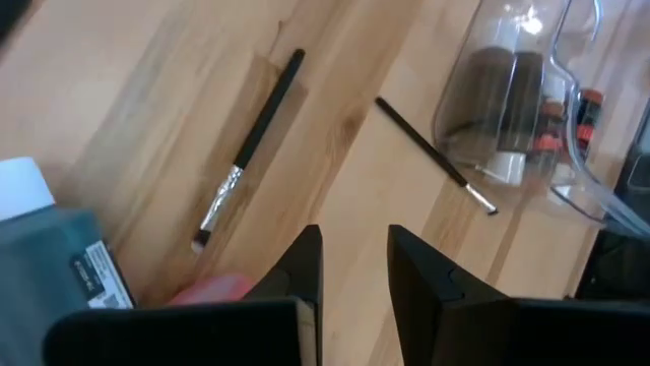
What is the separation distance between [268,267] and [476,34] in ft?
0.794

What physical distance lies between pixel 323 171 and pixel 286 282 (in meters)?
0.152

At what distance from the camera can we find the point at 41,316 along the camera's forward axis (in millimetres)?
123

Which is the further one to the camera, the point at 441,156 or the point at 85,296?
the point at 441,156

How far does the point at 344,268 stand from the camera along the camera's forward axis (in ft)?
0.759

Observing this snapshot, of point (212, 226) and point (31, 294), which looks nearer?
point (31, 294)

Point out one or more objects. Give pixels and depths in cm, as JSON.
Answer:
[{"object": "grey tube", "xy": [51, 269], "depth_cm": 12.6}, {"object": "dark-handled brush", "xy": [250, 145], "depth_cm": 19.4}]

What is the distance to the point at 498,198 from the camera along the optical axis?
290 millimetres

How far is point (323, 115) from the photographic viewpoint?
21.4 cm

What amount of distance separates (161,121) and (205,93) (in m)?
0.028

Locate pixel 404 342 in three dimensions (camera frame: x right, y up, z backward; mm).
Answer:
(20, -40, -84)

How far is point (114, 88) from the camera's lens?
0.542 feet

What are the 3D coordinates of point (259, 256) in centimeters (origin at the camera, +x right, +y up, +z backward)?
(-4.2, -4.4, -20.5)

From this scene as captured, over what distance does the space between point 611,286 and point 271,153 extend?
1.323ft

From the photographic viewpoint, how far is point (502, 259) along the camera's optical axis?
0.985 ft

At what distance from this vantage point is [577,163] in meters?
0.281

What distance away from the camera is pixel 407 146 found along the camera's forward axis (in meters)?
0.245
